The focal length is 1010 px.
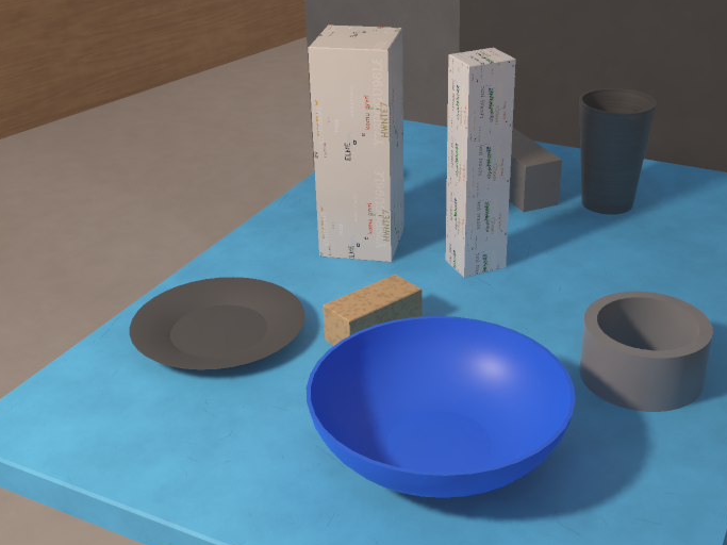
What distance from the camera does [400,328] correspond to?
0.765 metres

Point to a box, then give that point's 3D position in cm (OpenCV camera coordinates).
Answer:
(479, 159), at (10.1, -9.9, 87.2)

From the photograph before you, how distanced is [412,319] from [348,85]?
234mm

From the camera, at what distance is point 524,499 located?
665 mm

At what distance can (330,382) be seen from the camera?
727 mm

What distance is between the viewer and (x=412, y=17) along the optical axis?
2148 mm

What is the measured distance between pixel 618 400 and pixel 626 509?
0.112m

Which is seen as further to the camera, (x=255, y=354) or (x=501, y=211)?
(x=501, y=211)

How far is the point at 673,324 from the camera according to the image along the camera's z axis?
0.791m

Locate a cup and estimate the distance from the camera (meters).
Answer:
[613, 147], 0.988 meters

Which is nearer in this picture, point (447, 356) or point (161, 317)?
point (447, 356)

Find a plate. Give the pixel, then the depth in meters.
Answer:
(216, 323), 0.861 meters

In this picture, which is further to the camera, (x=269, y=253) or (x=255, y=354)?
(x=269, y=253)

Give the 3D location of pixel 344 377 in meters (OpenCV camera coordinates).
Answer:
(-0.014, 0.077, 0.740)

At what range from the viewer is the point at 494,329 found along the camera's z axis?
2.478ft

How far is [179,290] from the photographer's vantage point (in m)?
0.893

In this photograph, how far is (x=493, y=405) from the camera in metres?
0.742

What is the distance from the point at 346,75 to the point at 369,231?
15.2 centimetres

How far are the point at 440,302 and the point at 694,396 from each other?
0.776 ft

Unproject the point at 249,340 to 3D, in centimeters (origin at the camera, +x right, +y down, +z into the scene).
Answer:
(-9.4, 5.6, 83.7)
